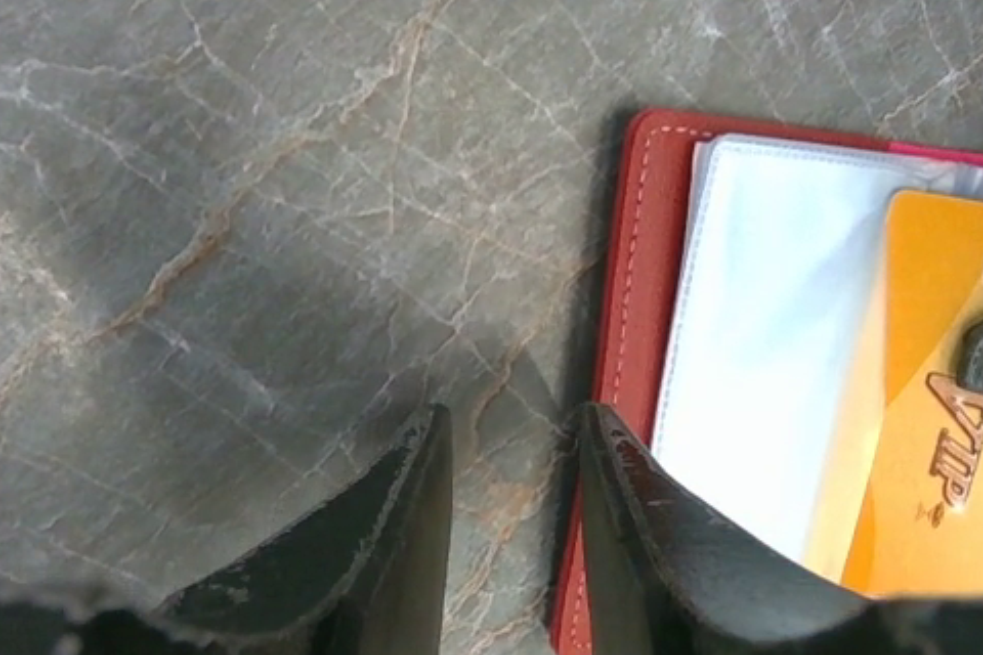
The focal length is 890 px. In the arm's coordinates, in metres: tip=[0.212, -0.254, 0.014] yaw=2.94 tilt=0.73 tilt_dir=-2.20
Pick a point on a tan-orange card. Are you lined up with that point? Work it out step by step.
Tan-orange card: at (977, 457)
Where the gripper would land if lowered vertically: (498, 413)
Gap right in the picture ≈ 0.101 m
Gap up in the picture ≈ -0.018 m
Picture right, in the arm's axes = (cos(yaw), sin(yaw)) = (cos(2.94), sin(2.94)) = (-0.980, 0.200)
Picture up, in the arm's axes = (-sin(yaw), cos(yaw)) = (-0.200, -0.980)
Move = gap right * picture right + gap up * picture up = 0.101 * (-0.980, 0.200) + (-0.018) * (-0.200, -0.980) = (-0.095, 0.038) m
Target = tip + move = (0.212, -0.254) + (-0.095, 0.038) = (0.117, -0.216) m
Distance to move = sqrt((-0.095)^2 + 0.038^2) = 0.102 m
Lined up (within 0.02 m)? 0.102 >= 0.02, so no
